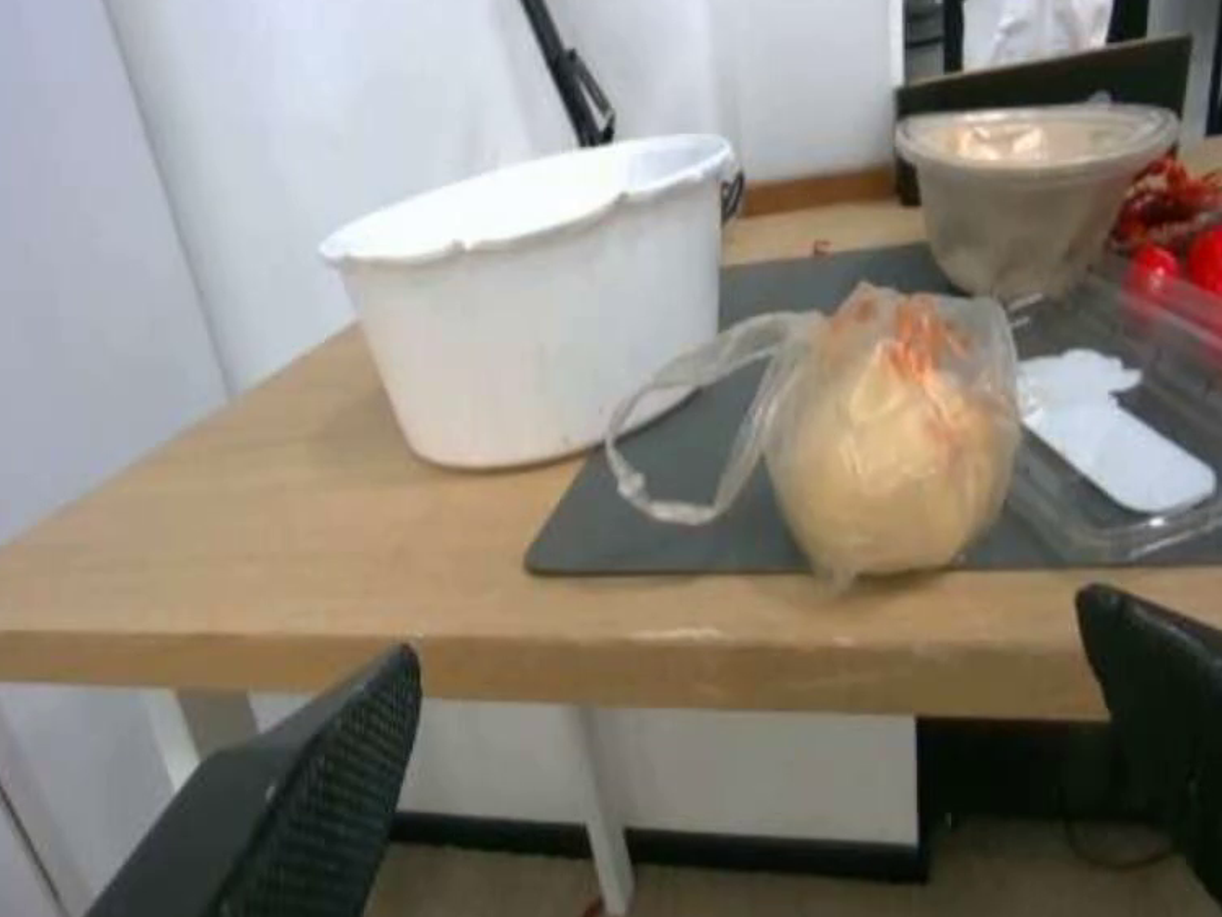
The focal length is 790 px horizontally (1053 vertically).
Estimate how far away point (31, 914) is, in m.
0.806
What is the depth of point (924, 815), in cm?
107.2
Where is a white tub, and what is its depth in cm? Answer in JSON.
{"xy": [522, 292], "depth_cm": 36.0}
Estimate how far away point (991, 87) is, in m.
0.663
